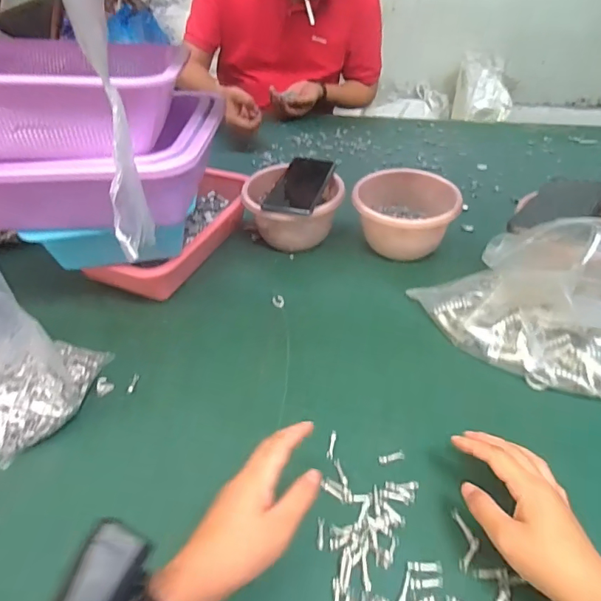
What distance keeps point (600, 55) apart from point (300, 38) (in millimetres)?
1276

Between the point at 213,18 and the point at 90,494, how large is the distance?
1021 mm

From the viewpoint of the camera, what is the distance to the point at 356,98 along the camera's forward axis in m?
1.133

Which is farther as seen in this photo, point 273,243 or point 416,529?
point 273,243

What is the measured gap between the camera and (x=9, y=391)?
467mm

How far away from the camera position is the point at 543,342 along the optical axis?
1.614 feet

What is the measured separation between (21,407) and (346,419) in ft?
1.039

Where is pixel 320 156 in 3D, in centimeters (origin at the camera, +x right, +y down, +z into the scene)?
(4.0, -30.0, 90.8)

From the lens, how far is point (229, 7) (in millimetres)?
987

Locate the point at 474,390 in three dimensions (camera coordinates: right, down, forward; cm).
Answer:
(18.8, 9.5, 50.7)

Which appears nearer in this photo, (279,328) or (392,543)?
(392,543)

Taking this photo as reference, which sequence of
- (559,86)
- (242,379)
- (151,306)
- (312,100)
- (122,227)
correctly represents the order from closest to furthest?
1. (122,227)
2. (242,379)
3. (151,306)
4. (312,100)
5. (559,86)

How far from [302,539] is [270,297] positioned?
0.975ft

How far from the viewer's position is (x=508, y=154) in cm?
87.7

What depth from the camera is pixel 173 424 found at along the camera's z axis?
19.15 inches

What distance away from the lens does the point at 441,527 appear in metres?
0.395

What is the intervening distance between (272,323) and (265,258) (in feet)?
0.446

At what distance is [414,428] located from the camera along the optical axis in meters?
0.467

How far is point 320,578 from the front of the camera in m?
0.370

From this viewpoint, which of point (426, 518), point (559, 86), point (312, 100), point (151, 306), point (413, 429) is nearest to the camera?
point (426, 518)

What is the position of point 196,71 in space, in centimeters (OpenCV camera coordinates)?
(-24.4, -54.1, 101.3)

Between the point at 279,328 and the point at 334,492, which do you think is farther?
the point at 279,328

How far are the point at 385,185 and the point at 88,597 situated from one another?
21.94 inches
